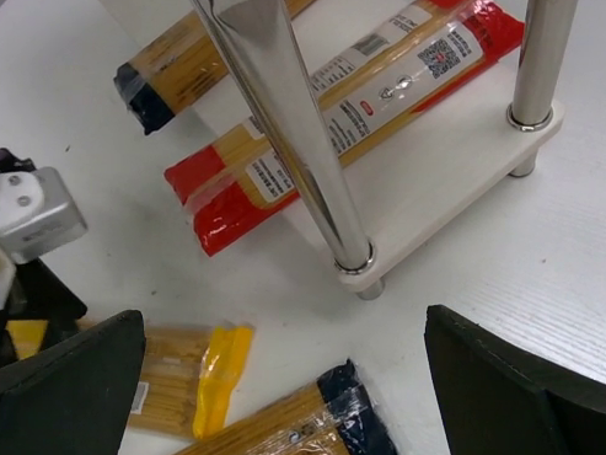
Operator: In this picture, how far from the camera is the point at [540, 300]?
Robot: Around 34.5 centimeters
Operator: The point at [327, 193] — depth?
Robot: Around 23.7 centimeters
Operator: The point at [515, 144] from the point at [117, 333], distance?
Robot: Around 29.1 centimeters
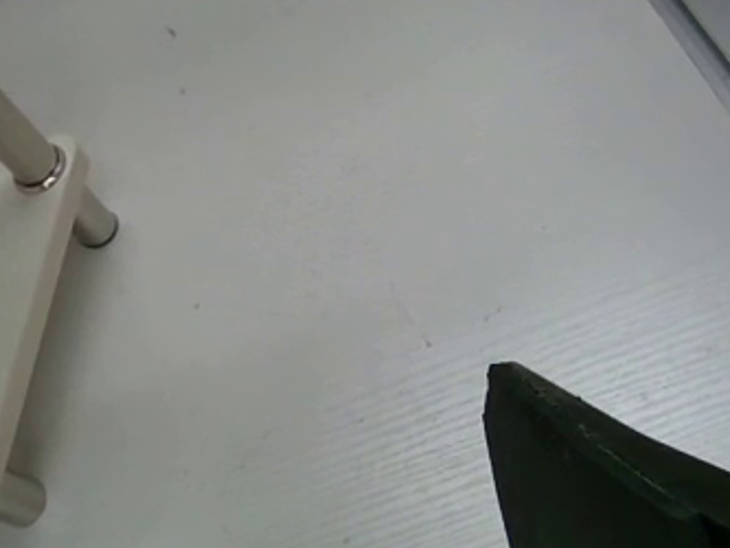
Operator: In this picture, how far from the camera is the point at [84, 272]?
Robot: Around 47.4 centimeters
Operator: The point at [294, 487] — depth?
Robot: Around 39.1 centimeters
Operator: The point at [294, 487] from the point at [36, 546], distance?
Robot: Around 13.2 centimeters
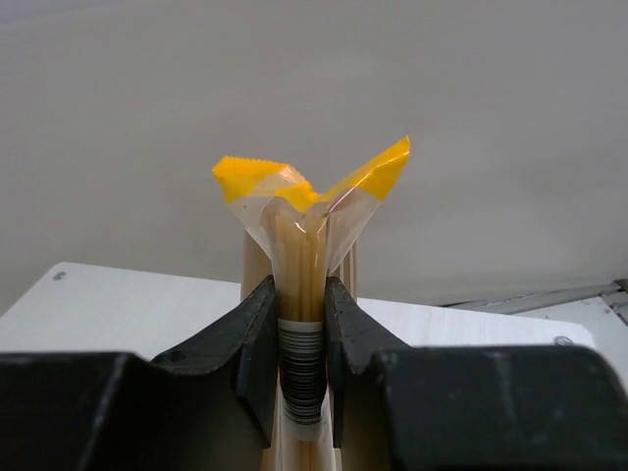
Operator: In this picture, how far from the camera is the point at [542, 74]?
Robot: Around 41.1 centimeters
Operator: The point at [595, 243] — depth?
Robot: Around 61.3 centimeters
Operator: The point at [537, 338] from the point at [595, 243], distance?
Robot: Around 46.2 centimeters
